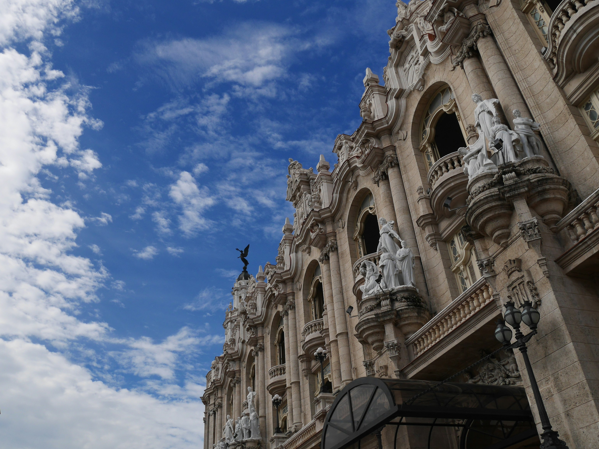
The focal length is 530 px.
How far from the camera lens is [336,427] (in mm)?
15085

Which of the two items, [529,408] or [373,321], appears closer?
[529,408]

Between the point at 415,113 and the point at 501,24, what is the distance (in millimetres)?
5493

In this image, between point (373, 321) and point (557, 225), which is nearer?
point (557, 225)

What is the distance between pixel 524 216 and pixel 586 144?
3207 mm

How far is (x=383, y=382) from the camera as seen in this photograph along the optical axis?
1290 cm

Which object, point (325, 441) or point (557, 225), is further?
point (325, 441)

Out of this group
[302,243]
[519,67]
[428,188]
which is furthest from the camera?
[302,243]

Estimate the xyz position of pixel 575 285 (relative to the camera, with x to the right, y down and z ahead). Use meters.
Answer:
(6.34, 1.41, 12.25)

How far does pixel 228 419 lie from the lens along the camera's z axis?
134ft

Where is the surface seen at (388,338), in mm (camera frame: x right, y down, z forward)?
(3120, 4016, 18601)

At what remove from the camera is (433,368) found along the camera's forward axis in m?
16.8

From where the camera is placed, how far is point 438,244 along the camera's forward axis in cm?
1981

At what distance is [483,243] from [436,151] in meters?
8.36

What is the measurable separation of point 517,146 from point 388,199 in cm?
916

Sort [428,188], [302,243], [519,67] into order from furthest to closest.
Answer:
[302,243], [428,188], [519,67]

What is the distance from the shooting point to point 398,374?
17765mm

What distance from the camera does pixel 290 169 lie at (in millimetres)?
37816

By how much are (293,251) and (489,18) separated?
1927 cm

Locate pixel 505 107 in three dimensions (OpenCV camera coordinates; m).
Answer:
(6.43, -3.64, 16.65)

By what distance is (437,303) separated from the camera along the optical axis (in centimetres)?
1907

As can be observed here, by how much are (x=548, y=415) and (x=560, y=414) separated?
0.44m

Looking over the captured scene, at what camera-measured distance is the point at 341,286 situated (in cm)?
2689
